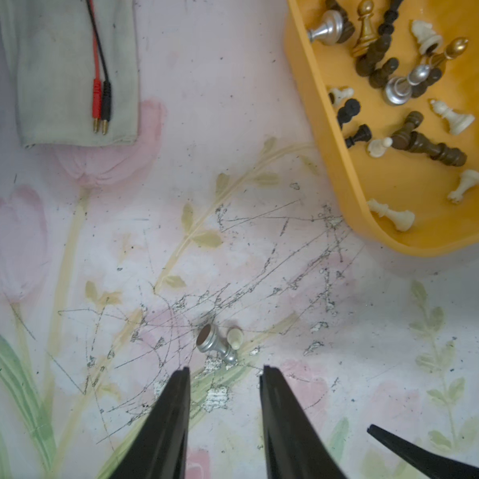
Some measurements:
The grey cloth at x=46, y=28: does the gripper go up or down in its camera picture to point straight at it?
up

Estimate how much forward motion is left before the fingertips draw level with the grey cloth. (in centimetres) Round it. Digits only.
23

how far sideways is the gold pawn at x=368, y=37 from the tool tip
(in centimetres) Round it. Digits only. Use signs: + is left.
-13

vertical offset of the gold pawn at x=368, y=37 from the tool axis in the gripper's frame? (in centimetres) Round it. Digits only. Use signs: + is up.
13

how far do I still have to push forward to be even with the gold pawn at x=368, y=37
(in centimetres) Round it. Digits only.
23

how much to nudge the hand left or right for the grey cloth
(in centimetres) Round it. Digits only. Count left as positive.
16

